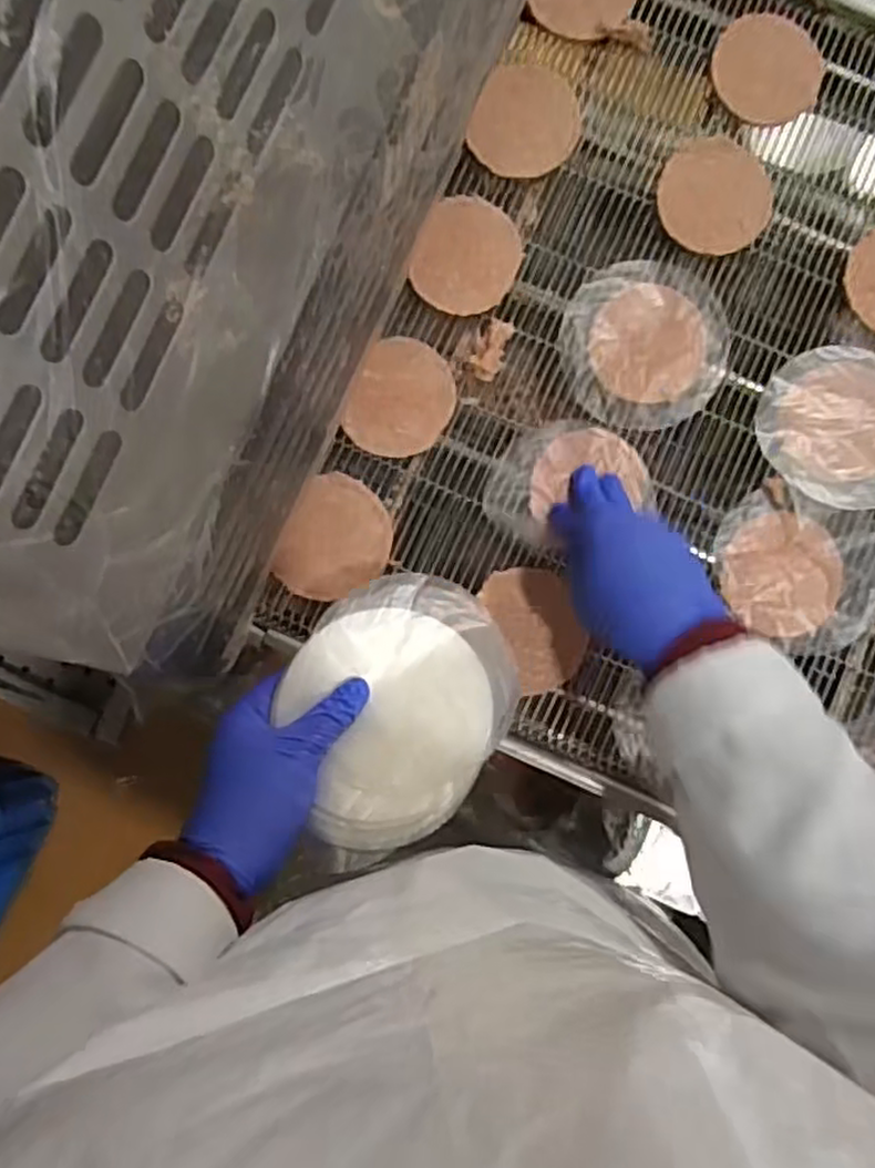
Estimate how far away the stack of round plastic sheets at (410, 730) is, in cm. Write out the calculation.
Edge pixels: (393, 573), (391, 851)
Real span ~ 15.8 cm
Span in the image = sqrt((393 - 391)**2 + (851 - 573)**2) = 278 px
Focal length ~ 780 px
Depth = focal length * real span / span in the image = 780 * 15.8 / 278 = 44.3 cm
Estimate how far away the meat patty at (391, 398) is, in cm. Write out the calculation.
Edge pixels: (398, 336), (398, 459)
Real span ~ 8.6 cm
Span in the image = 459 - 336 = 123 px
Depth = focal length * real span / span in the image = 780 * 8.6 / 123 = 54.5 cm
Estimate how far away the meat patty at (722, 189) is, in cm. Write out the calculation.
Edge pixels: (714, 135), (714, 257)
Real span ~ 8.9 cm
Span in the image = 257 - 135 = 122 px
Depth = focal length * real span / span in the image = 780 * 8.9 / 122 = 56.9 cm
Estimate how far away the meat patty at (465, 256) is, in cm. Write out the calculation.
Edge pixels: (465, 195), (465, 317)
Real span ~ 8.8 cm
Span in the image = 317 - 195 = 122 px
Depth = focal length * real span / span in the image = 780 * 8.8 / 122 = 56.3 cm
